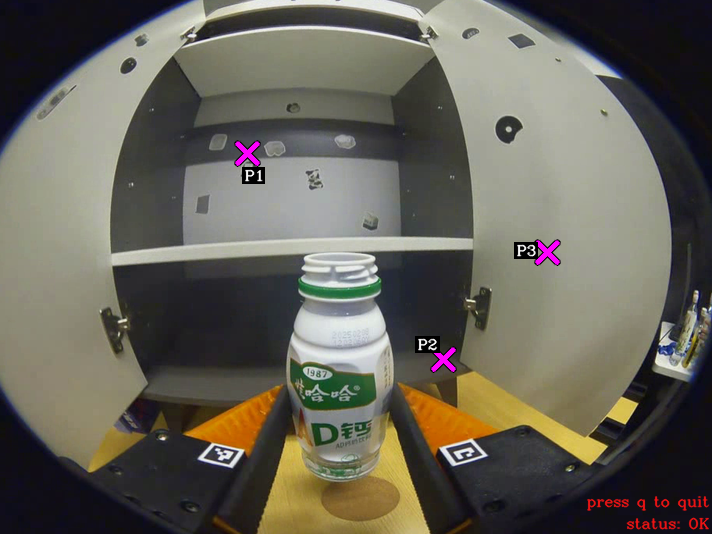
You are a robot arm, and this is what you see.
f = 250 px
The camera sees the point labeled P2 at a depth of 33.6 cm.
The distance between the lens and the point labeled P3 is 19.4 cm.
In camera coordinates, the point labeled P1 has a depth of 46.0 cm.
